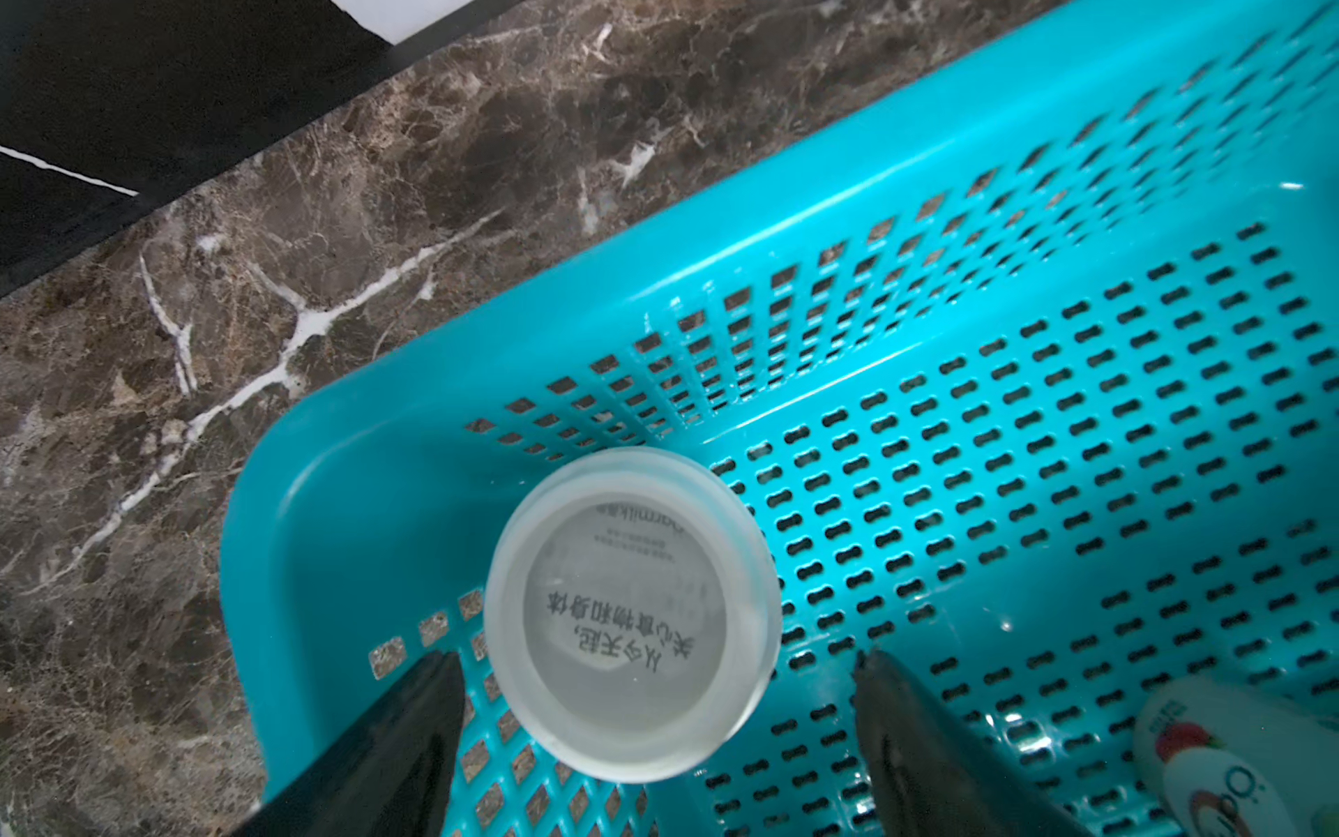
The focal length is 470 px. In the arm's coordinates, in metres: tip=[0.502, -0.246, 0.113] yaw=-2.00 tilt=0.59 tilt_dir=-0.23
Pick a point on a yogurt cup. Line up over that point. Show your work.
Yogurt cup: pixel (634, 594)
Going straight down, the gripper lands at: (665, 646)
Offset right in the image ~ -0.007 m
Offset up in the image ~ 0.010 m
Image right, in the arm's axes = (cos(yaw), sin(yaw)) = (cos(-2.00), sin(-2.00)) = (-0.416, -0.909)
Image up, in the arm's axes = (-sin(yaw), cos(yaw)) = (0.909, -0.416)
Move = offset right * image right + offset up * image up = -0.007 * (-0.416, -0.909) + 0.010 * (0.909, -0.416) = (0.012, 0.002) m
Goal = tip + move = (0.502, -0.246) + (0.012, 0.002) = (0.514, -0.244) m
Distance to move = sqrt(0.012**2 + 0.002**2) = 0.012 m
Lined up before moving (within 0.02 m)? 0.012 < 0.02, so yes
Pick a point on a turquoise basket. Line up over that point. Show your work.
Turquoise basket: pixel (978, 333)
Going straight down, the gripper lands at: (665, 646)
Offset right in the image ~ 0.108 m
Offset up in the image ~ 0.082 m
Image right, in the arm's axes = (cos(yaw), sin(yaw)) = (cos(-2.00), sin(-2.00)) = (-0.416, -0.909)
Image up, in the arm's axes = (-sin(yaw), cos(yaw)) = (0.909, -0.416)
Move = offset right * image right + offset up * image up = 0.108 * (-0.416, -0.909) + 0.082 * (0.909, -0.416) = (0.030, -0.132) m
Goal = tip + move = (0.502, -0.246) + (0.030, -0.132) = (0.532, -0.378) m
Distance to move = sqrt(0.030**2 + (-0.132)**2) = 0.135 m
Lined up before moving (within 0.02 m)? 0.135 >= 0.02, so no
